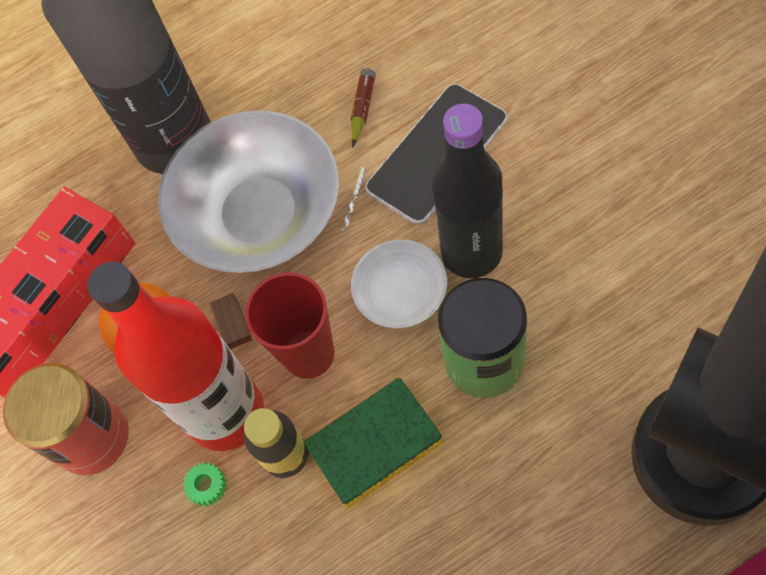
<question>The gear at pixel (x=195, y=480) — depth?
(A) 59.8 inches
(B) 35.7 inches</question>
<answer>(B)</answer>
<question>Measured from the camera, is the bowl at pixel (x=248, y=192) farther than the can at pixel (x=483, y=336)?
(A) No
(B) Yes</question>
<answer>(B)</answer>
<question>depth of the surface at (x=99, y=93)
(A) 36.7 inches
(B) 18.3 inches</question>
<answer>(A)</answer>
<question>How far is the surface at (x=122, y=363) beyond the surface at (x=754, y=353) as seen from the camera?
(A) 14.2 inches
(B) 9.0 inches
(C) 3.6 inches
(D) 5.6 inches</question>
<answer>(D)</answer>
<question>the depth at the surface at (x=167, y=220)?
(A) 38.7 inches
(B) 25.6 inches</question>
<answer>(A)</answer>
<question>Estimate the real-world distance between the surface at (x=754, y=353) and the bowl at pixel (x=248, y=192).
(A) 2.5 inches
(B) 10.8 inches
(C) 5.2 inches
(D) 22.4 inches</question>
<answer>(D)</answer>
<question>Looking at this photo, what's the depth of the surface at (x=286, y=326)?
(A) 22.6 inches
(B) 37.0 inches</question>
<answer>(B)</answer>
